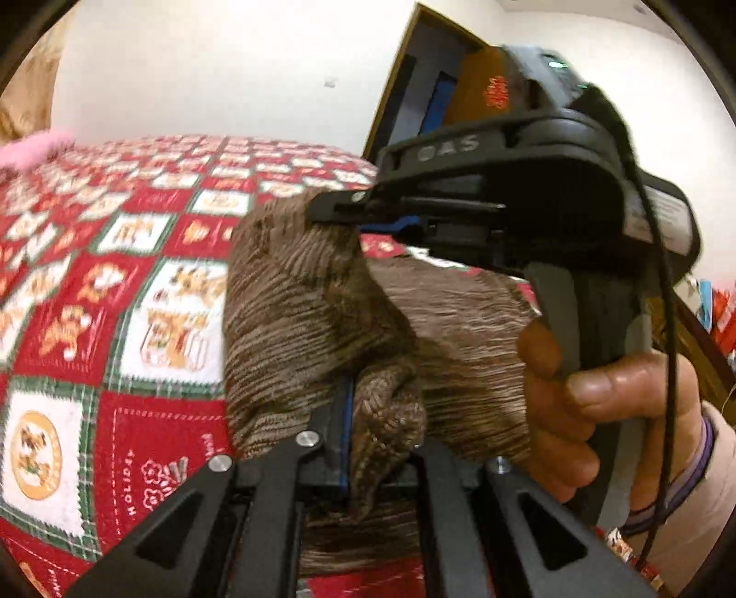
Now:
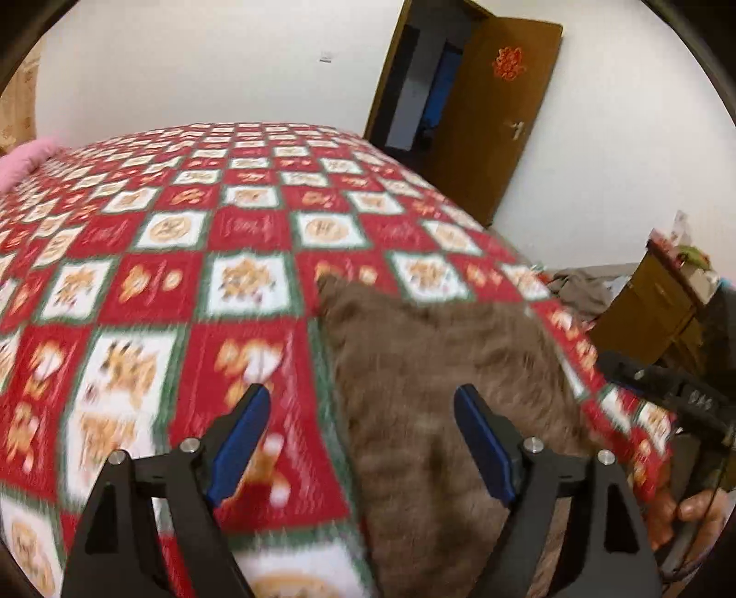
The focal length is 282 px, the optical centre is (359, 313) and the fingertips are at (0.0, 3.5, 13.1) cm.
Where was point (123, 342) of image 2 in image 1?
[190, 267]
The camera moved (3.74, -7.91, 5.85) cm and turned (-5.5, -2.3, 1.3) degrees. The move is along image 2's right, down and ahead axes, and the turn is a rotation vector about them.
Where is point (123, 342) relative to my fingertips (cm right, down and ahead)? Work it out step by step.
In image 1: (190, 267)
Lens distortion: too large to triangulate
Estimated depth ≈ 15.6 cm
Right of the camera ≈ -17.7 cm
Down from the camera ≈ 2.2 cm
Offset = (right, down, depth) - fingertips = (-17.7, 2.2, 15.6) - (0.0, 3.5, 13.1) = (-17.7, -1.3, 2.5) cm
Would the fingertips close on that exact spot? no
